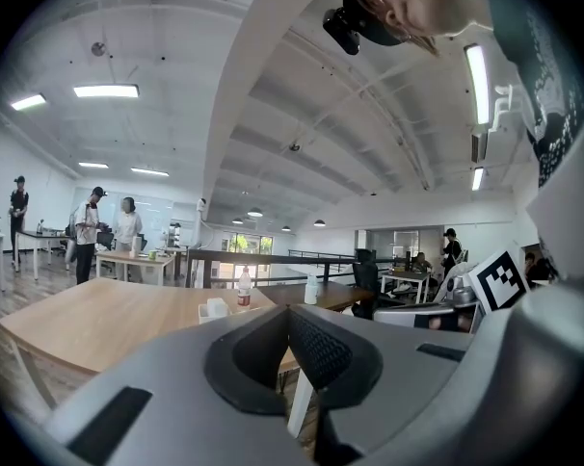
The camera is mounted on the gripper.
### Identify whichever of the holder @ (214, 308) and pixel (327, 167) lies farther from the camera.
pixel (327, 167)

### Identify whichever of pixel (358, 313) and pixel (318, 220) lies farther from the camera.
pixel (318, 220)

### Identify whichever of pixel (357, 162) and pixel (305, 238) lies farther from the camera.
pixel (305, 238)

### Identify whichever of pixel (349, 114) and pixel (167, 156) lies farther from the camera.
pixel (167, 156)

### I want to know how far pixel (349, 114) is from the holder @ (214, 308). Answer in m.
3.30

